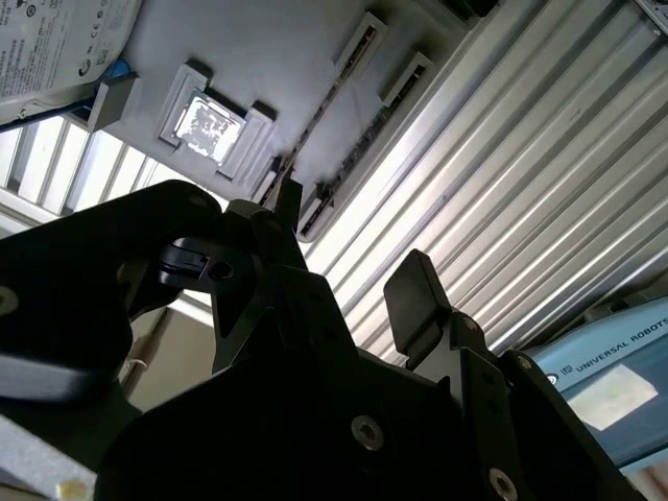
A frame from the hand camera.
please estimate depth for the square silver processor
The square silver processor lies at roughly 26.8 centimeters from the camera.
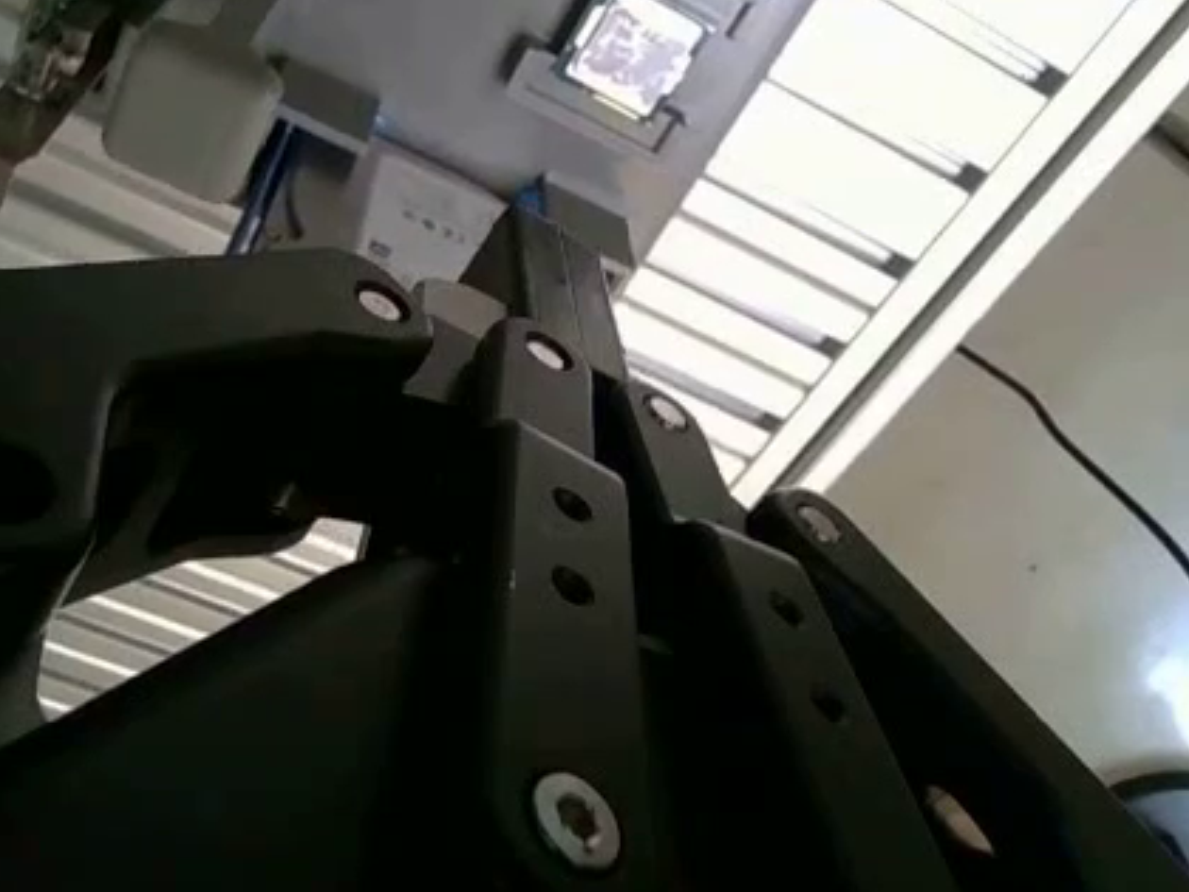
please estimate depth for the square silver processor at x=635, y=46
The square silver processor at x=635, y=46 lies at roughly 33.9 centimeters from the camera.
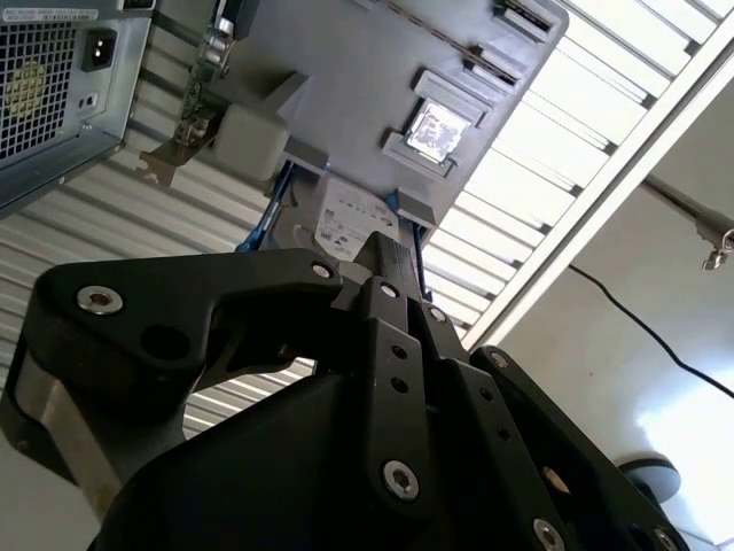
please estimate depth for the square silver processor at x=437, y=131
The square silver processor at x=437, y=131 lies at roughly 32.7 centimeters from the camera.
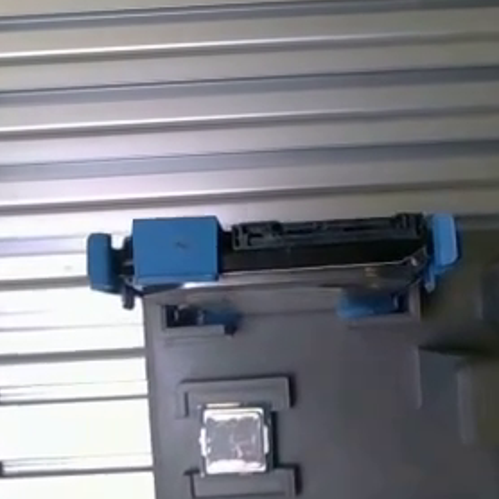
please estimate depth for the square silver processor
The square silver processor lies at roughly 36.0 centimeters from the camera.
